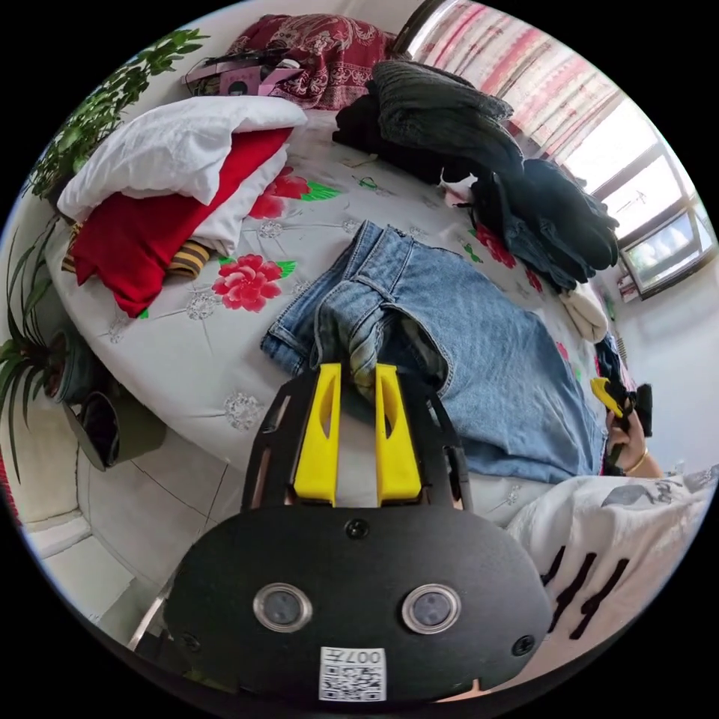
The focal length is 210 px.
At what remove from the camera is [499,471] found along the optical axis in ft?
0.805

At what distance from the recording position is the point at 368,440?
0.684ft

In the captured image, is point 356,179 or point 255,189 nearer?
point 255,189

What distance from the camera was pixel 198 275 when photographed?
198 millimetres

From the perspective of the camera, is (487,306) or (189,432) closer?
(189,432)

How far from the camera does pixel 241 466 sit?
17.6cm

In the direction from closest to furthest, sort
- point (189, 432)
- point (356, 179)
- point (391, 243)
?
1. point (189, 432)
2. point (391, 243)
3. point (356, 179)

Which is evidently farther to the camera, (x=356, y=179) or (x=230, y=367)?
(x=356, y=179)

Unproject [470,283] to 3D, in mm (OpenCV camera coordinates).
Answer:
(155, -117, 266)

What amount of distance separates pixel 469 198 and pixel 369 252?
1.798ft

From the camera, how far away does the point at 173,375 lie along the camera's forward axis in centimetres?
16.7

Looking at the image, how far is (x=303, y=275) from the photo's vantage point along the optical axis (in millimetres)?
243

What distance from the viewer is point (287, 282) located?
0.234 m

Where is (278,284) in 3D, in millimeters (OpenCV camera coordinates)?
(-100, -97, 229)

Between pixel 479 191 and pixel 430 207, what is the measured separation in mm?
277

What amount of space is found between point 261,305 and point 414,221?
0.324 m

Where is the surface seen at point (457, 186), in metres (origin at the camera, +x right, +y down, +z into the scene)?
(0.297, -0.559, 0.476)

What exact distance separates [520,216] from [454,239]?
0.817 ft

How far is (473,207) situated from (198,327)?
2.285 ft

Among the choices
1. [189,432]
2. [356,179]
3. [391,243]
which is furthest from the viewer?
[356,179]

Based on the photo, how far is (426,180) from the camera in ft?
1.331

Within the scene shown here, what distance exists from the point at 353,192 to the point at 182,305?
0.344 metres
